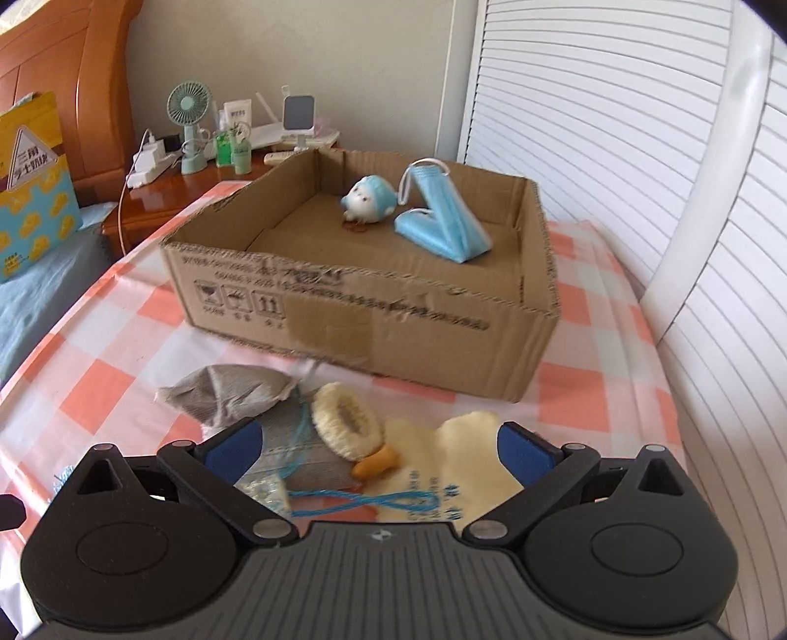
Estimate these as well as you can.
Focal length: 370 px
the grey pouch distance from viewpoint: 7.1 inches.
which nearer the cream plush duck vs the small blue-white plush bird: The cream plush duck.
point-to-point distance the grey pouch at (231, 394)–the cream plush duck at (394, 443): 3.6 inches.
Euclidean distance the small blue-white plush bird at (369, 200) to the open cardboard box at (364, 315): 7.0 inches.
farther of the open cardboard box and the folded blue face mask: The folded blue face mask.
